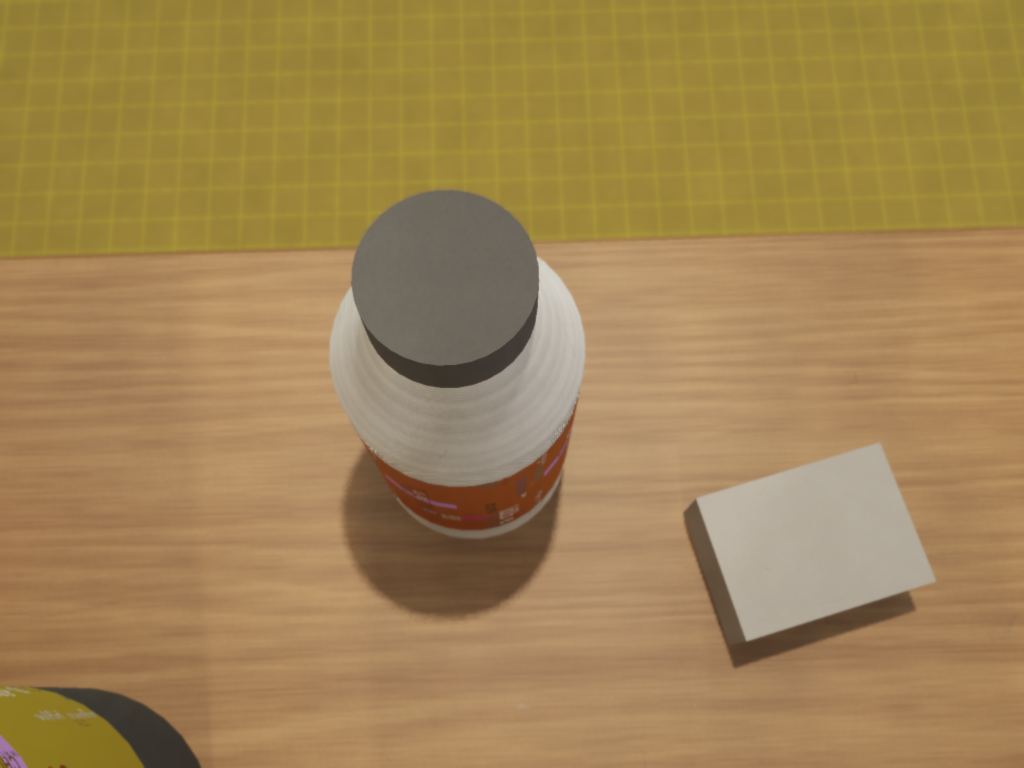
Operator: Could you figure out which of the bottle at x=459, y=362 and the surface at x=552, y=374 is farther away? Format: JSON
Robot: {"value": "surface at x=552, y=374"}
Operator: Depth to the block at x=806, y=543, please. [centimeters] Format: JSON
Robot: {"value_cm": 26.3}
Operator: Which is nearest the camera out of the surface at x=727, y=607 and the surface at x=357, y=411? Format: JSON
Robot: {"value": "surface at x=357, y=411"}
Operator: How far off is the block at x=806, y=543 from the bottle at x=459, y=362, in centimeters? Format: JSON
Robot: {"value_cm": 13.0}
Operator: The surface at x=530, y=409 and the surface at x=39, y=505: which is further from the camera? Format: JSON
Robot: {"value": "surface at x=39, y=505"}
